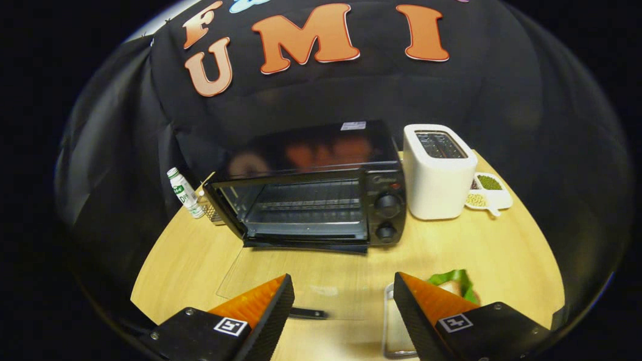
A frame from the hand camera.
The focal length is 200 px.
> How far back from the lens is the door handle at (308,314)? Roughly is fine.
around 23 cm
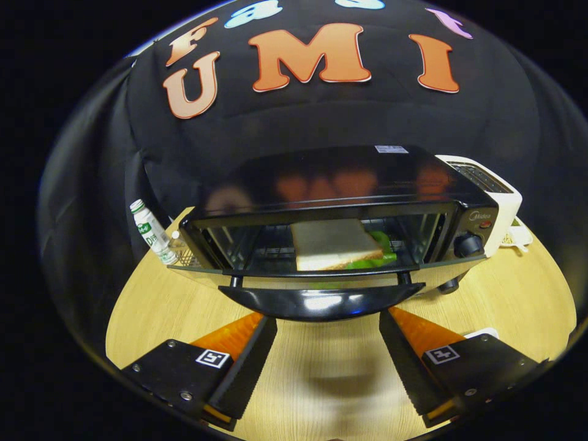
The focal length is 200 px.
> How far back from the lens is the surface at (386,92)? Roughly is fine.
around 41 cm
